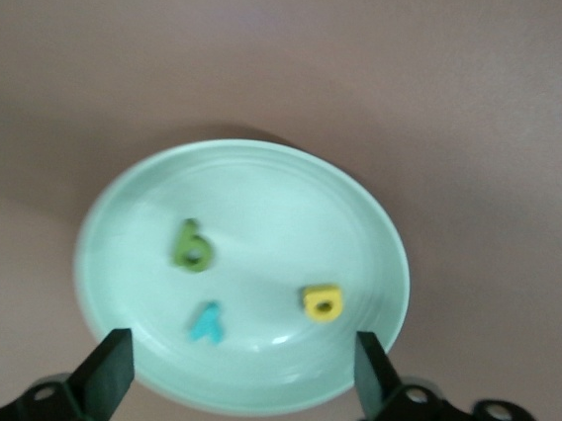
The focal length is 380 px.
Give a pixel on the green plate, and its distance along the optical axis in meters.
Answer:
(251, 185), 0.223 meters

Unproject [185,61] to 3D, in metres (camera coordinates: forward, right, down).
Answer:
(0.201, -0.051, -0.080)

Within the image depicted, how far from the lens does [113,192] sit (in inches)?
8.15

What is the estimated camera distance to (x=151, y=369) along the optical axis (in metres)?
0.267

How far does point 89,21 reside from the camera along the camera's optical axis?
19.4cm

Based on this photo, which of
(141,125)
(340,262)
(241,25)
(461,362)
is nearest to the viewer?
(241,25)

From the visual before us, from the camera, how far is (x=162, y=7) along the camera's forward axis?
0.191m

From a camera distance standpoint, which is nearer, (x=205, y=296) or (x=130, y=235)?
(x=130, y=235)

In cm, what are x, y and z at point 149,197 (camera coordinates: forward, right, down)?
(22.2, -7.7, -0.8)

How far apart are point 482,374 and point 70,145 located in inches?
12.61

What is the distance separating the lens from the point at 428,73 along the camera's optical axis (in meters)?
0.200

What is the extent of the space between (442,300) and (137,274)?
8.00 inches

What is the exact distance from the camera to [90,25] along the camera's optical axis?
7.69 inches

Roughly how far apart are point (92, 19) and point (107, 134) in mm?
61

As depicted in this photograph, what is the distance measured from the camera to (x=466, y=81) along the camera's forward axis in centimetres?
20.1

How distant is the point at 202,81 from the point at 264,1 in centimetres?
5.2

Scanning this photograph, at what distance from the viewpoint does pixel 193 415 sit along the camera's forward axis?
1.025ft

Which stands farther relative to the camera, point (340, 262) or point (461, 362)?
point (461, 362)
